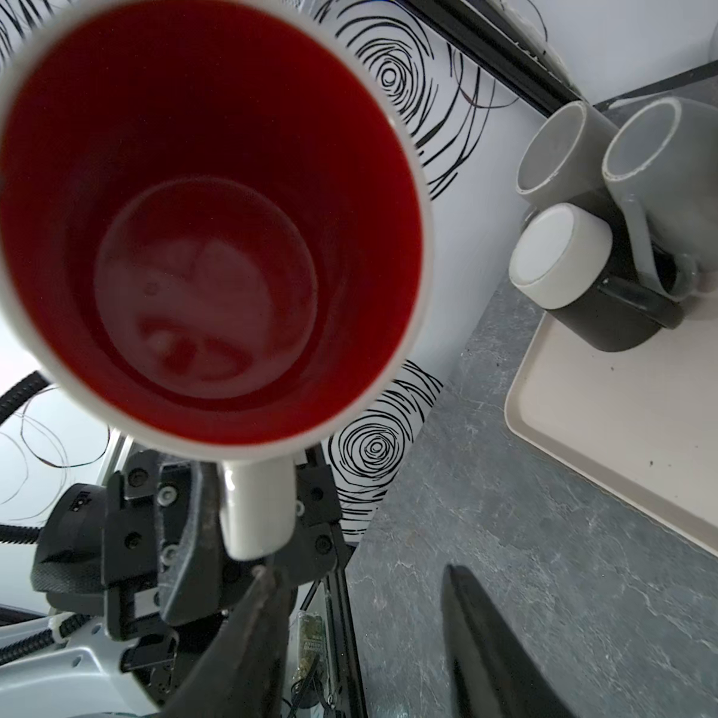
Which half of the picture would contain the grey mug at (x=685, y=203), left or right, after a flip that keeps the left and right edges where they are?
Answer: right
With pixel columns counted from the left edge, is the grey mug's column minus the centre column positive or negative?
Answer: positive
